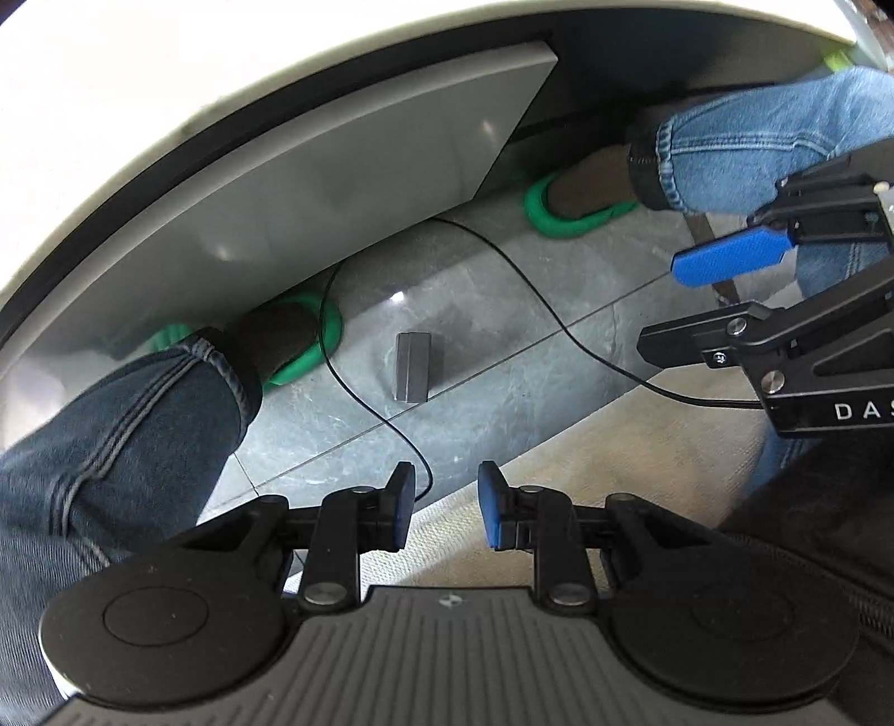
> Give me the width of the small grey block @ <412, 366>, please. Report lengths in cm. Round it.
Something like 4 centimeters.
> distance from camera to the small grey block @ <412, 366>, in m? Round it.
Roughly 0.49 meters.
